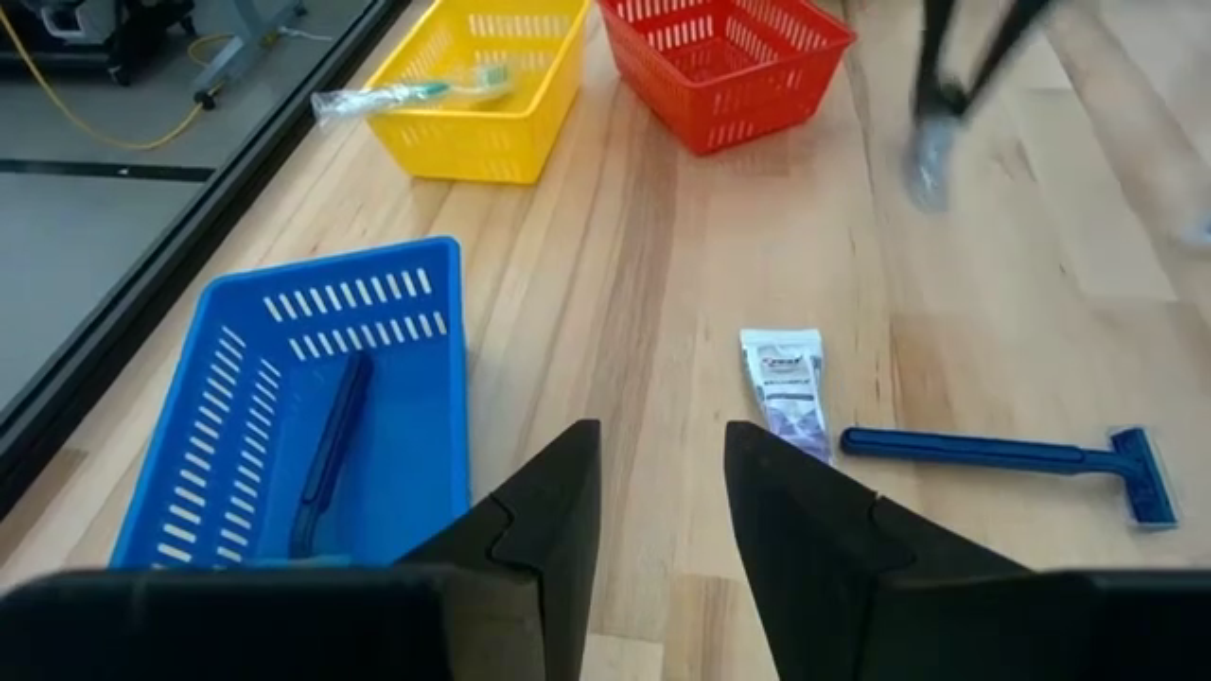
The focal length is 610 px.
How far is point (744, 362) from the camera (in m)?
0.287
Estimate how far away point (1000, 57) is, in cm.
25.5
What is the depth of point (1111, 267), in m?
0.305
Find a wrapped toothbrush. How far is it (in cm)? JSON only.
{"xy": [407, 91], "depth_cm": 35.6}
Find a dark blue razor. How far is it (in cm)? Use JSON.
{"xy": [332, 454], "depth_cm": 26.1}
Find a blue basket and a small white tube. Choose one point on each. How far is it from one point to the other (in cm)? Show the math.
Blue basket: at (286, 426), depth: about 28.1 cm
Small white tube: at (780, 381), depth: about 26.3 cm
Difference across the image: about 22.3 cm
Depth difference = 28.1 - 26.3 = 1.8 cm
Total distance = sqrt(difference across the image^2 + depth difference^2) = sqrt(22.3^2 + 1.8^2) = 22.4 cm
